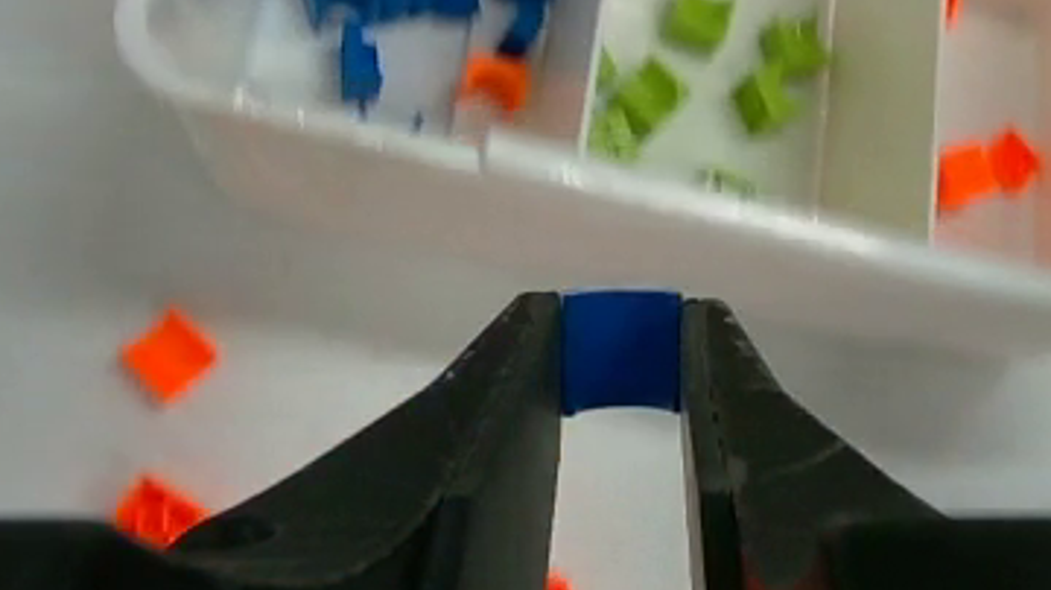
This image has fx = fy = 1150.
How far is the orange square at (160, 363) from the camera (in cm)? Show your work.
True span ≈ 1.6 cm
Edges: (141, 381), (197, 330)
Span in the image = √((197 - 141)² + (381 - 330)²) = 76 px
Depth = focal length × true span / span in the image = 1150 × 1.6 / 76 = 24.2 cm
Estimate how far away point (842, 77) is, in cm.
33.4
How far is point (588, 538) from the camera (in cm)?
28.8
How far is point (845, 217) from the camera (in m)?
0.31
